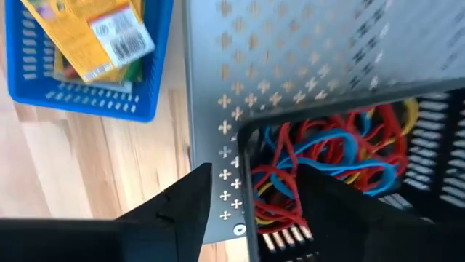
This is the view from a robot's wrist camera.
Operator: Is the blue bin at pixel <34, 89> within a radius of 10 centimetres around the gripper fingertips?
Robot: No.
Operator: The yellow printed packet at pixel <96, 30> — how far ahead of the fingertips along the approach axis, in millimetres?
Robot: Something like 117 millimetres.
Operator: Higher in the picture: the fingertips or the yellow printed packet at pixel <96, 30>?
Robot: The yellow printed packet at pixel <96, 30> is higher in the picture.
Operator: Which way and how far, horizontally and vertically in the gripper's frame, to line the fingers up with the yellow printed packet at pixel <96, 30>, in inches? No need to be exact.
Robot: Move 5 inches left and 3 inches up.
